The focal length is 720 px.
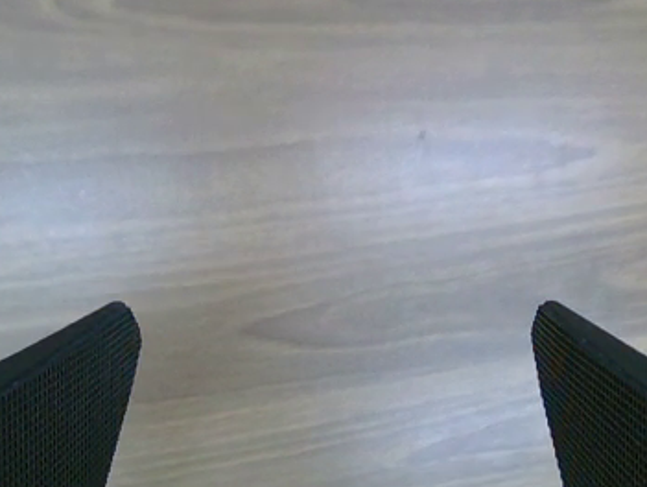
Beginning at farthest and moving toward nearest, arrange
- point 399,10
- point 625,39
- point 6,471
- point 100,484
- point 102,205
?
point 625,39, point 399,10, point 102,205, point 100,484, point 6,471

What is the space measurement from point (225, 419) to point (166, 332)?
0.148ft

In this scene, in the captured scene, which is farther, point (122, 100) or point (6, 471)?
point (122, 100)

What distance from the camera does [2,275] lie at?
296 millimetres

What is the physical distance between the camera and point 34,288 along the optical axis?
0.30m

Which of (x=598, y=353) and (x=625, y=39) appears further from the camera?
(x=625, y=39)

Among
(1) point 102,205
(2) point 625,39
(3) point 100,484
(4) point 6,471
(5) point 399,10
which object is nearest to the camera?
(4) point 6,471

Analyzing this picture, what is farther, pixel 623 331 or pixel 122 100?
pixel 623 331

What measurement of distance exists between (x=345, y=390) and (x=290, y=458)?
0.04m

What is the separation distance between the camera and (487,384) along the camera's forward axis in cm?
34.1

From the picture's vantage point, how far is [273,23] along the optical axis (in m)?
0.32

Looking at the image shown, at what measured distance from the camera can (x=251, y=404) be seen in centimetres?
31.6

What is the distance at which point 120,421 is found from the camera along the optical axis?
0.470ft

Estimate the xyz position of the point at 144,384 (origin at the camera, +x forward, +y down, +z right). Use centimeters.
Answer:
(30.7, 5.9, -7.4)

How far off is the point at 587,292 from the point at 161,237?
207mm

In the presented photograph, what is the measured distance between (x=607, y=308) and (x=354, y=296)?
0.432ft

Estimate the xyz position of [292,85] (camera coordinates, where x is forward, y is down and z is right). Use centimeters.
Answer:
(32.3, -7.1, -1.4)

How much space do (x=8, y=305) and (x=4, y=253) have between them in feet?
0.07

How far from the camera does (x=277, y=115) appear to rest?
0.32 m

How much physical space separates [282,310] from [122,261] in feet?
0.23

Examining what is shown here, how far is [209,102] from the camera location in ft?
1.03

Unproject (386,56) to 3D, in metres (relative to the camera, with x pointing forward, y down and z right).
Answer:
(0.334, -0.087, 0.029)

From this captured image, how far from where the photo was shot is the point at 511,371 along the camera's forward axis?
34.4 cm
